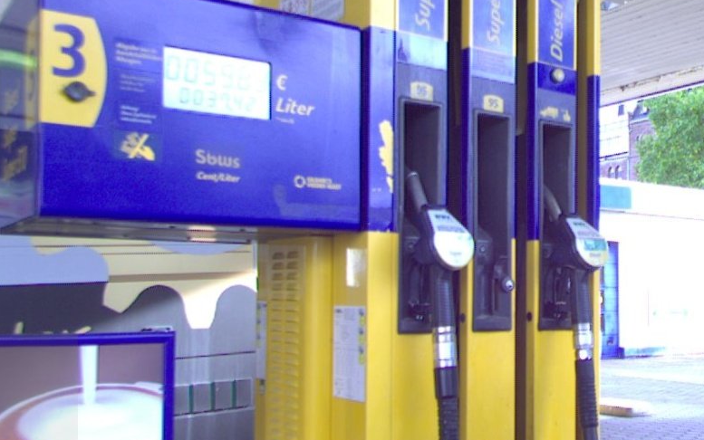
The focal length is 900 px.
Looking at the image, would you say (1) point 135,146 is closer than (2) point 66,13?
Yes

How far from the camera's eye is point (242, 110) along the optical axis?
1366 millimetres

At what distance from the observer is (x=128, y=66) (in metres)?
1.50

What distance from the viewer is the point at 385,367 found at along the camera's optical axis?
20.1m

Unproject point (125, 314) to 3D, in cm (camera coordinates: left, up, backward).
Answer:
(120, -51, -529)

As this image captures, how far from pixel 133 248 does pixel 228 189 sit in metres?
4.11

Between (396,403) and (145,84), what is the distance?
11.6 meters

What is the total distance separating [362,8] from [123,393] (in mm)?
4216

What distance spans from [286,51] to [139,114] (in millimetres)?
373

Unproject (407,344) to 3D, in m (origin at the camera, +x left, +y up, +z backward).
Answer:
(-1.30, -2.76, -20.74)

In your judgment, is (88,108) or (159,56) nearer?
(88,108)

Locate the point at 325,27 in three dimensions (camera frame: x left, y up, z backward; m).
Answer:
(0.03, 0.28, -1.43)

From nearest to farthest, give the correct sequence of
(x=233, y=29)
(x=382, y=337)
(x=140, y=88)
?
(x=140, y=88)
(x=233, y=29)
(x=382, y=337)

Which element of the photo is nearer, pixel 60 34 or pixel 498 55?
pixel 60 34

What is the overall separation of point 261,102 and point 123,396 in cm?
422

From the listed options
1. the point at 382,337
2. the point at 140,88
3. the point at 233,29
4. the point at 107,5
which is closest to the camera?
the point at 140,88

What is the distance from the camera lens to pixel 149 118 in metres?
1.31

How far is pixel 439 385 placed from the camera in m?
15.6

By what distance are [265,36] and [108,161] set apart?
41 centimetres

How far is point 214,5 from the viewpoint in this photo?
1360 mm

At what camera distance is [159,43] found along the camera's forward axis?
1515mm

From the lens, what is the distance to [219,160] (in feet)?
5.28

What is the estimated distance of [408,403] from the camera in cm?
1251
